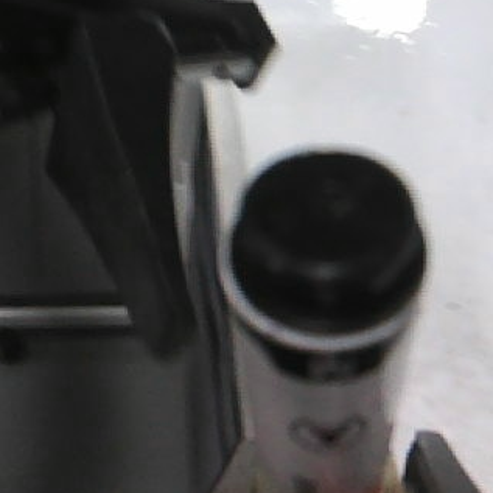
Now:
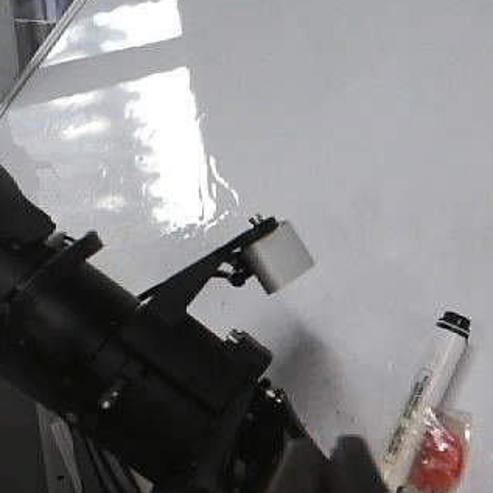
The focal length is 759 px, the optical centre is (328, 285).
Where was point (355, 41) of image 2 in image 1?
out of view
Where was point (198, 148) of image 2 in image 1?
out of view
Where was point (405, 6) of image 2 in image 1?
out of view
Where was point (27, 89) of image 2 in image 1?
out of view
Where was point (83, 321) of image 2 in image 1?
moved
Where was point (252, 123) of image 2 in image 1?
out of view
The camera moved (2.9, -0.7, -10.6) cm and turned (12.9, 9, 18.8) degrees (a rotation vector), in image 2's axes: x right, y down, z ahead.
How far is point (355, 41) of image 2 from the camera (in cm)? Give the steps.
Same point in image 1: out of view, so can't triangulate
Depth by eye ≈ 48.9 cm
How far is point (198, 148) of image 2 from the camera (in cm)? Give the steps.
Same point in image 1: out of view, so can't triangulate
Depth by eye ≈ 55.8 cm
